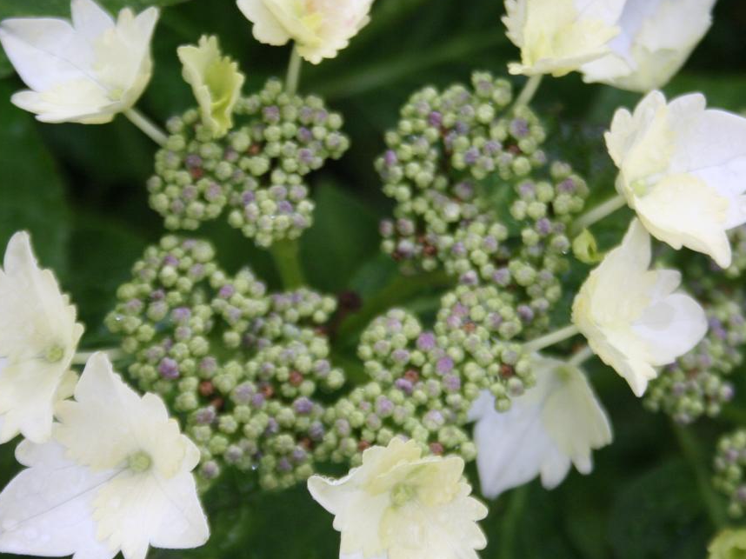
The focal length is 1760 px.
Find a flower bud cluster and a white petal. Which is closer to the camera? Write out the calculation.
Flower bud cluster: pixel (479, 195), depth: about 31.8 cm
White petal: pixel (49, 510), depth: about 28.9 cm
Depths: 28.9 < 31.8
Answer: white petal
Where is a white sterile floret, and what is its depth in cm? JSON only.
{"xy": [102, 480], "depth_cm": 29.1}
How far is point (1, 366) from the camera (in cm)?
29.4
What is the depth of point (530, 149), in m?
0.316
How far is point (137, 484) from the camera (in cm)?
29.0
